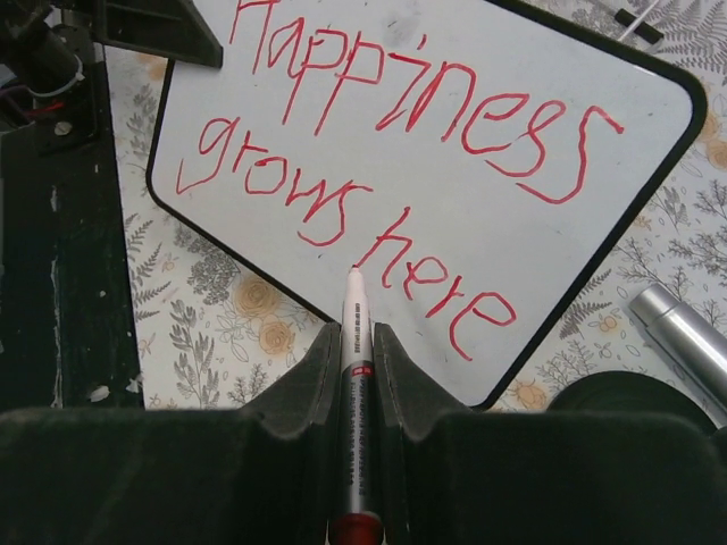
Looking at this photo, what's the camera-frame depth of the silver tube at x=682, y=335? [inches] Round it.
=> 12 inches.
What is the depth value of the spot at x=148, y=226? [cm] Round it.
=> Around 42 centimetres.
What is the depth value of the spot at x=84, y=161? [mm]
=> I'd estimate 468 millimetres.
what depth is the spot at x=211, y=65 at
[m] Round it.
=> Roughly 0.28 metres from the viewpoint.
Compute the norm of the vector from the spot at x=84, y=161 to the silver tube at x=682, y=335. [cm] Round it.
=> About 56 centimetres, straight-line.
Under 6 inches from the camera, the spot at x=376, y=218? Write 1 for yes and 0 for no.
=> 0
